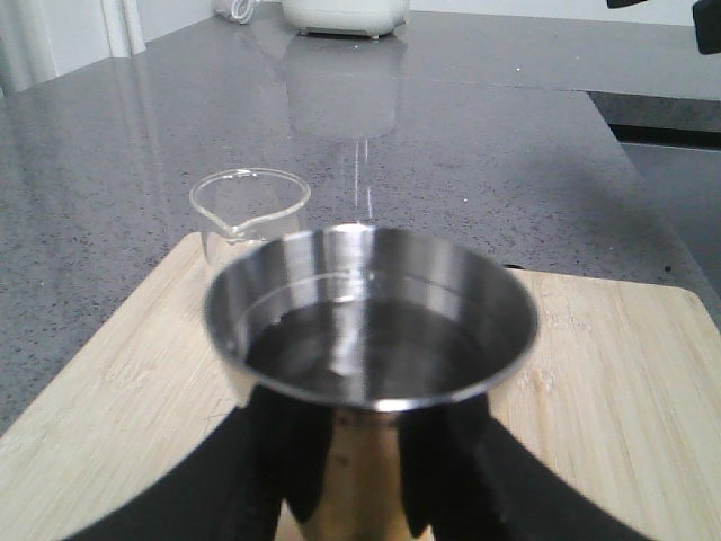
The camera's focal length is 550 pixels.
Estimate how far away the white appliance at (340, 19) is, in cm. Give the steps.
Real span: about 19.8 cm
Edges: (287, 19), (406, 19)
Span in pixels = 406 - 287 = 119 px
Distance from the camera = focal length * real span / span in pixels = 550 * 19.8 / 119 = 91.5 cm
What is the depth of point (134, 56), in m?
0.766
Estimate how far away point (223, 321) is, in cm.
8.5
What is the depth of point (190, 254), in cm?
30.6
